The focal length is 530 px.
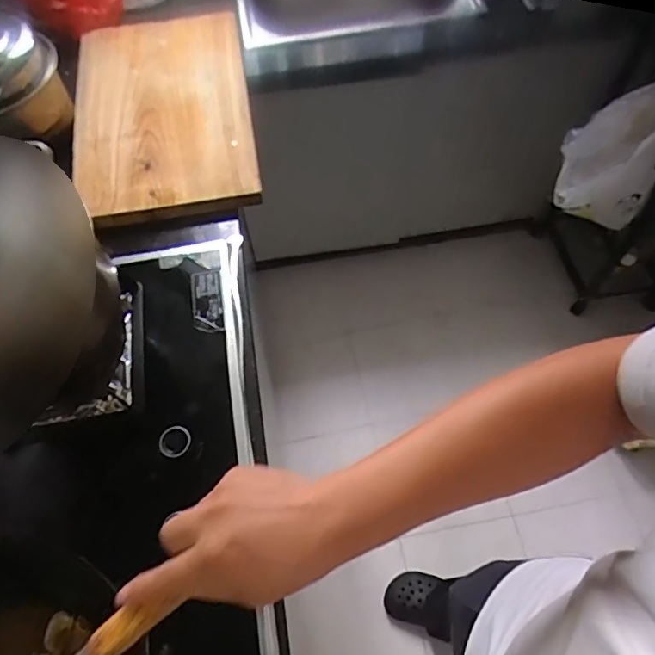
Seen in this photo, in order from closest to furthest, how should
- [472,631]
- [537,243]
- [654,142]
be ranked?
[472,631] < [654,142] < [537,243]

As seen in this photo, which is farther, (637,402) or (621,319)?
(621,319)

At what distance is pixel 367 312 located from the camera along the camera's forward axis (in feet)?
5.501

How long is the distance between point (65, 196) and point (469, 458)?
1.938ft

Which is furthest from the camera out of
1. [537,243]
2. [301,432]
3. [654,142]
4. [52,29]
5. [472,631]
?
[537,243]

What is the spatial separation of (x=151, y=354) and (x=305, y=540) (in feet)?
1.500

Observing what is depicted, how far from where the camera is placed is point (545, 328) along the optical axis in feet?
5.873

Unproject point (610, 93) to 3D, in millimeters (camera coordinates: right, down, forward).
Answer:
(790, -653, 1493)

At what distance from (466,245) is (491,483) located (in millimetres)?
1434

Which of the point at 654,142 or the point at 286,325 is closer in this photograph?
the point at 654,142

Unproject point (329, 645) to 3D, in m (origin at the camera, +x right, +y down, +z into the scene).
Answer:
(0.004, 0.742, 1.230)

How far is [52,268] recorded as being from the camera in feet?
2.032

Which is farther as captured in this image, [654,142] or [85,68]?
[654,142]

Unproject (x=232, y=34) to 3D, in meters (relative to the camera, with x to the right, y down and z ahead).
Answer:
(-0.189, -0.583, 1.056)

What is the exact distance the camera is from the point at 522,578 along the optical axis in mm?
572

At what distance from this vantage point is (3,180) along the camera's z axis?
23.53 inches

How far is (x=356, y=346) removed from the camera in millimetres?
1748

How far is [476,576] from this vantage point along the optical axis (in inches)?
38.50

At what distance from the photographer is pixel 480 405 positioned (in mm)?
387

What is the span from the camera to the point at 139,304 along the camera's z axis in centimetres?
74.0

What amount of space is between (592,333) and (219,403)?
1.497 m

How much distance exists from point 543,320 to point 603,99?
682 mm

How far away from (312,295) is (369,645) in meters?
0.955
